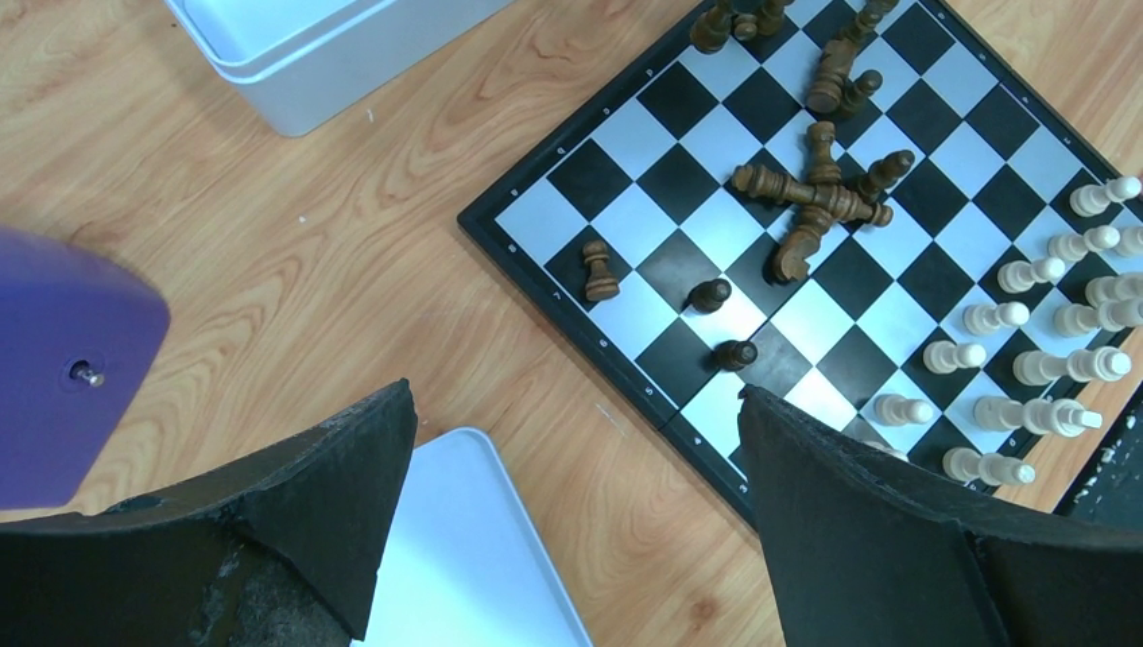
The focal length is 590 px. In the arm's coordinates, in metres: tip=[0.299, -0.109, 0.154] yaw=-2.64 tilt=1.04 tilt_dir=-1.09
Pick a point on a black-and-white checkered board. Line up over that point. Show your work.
Black-and-white checkered board: at (620, 182)
Going straight down, the gripper lands at: (566, 406)
Gap right in the picture ≈ 0.024 m
Gap up in the picture ≈ 0.111 m
Picture right, in the arm's axes = (cos(yaw), sin(yaw)) = (cos(-2.64), sin(-2.64)) = (-0.877, -0.481)
Picture up, in the arm's axes = (-sin(yaw), cos(yaw)) = (0.481, -0.877)
Move = gap right * picture right + gap up * picture up = 0.024 * (-0.877, -0.481) + 0.111 * (0.481, -0.877) = (0.032, -0.109) m
New position = tip + move = (0.299, -0.109) + (0.032, -0.109) = (0.331, -0.218) m
Distance to move = sqrt(0.032^2 + (-0.109)^2) = 0.114 m
Lined up already (within 0.02 m)? 0.114 >= 0.02, so no
